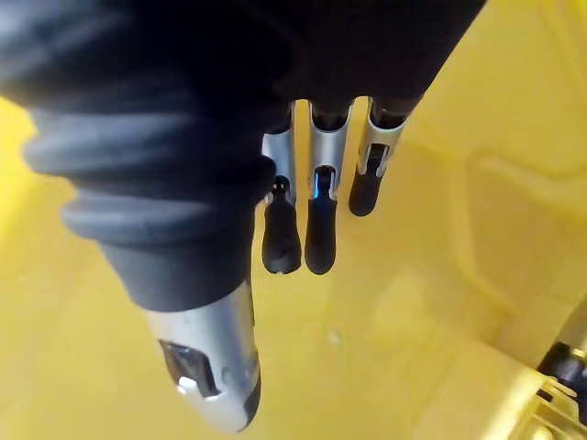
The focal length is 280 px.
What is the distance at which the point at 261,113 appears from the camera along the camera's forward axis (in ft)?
0.174

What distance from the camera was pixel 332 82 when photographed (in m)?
0.065

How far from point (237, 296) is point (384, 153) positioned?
0.308 ft

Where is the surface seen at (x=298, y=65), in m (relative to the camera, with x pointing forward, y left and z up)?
(0.055, -0.003, 0.033)

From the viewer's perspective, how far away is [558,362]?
113mm

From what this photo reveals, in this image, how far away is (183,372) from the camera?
2.85 inches

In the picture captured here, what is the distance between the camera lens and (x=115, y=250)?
0.182 ft

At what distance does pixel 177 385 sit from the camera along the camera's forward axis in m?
0.075

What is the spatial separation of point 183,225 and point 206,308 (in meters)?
0.023

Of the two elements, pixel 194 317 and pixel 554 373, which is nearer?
pixel 194 317

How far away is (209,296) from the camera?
6.5cm

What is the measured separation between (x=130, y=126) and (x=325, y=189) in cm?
8.9

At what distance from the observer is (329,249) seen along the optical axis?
0.126 m

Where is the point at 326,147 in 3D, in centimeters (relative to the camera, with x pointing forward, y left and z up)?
(11.5, -1.8, 3.5)

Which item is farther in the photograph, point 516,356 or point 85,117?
point 516,356

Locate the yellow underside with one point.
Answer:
[459,230]
